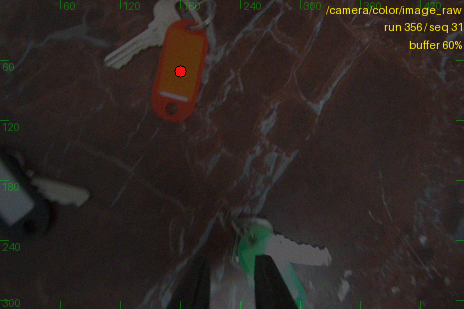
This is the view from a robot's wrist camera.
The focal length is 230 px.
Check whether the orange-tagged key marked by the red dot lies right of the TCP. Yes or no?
no
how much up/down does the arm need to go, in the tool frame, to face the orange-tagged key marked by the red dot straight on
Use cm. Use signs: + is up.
+6.3
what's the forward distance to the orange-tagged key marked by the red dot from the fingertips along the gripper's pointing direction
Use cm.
5.6
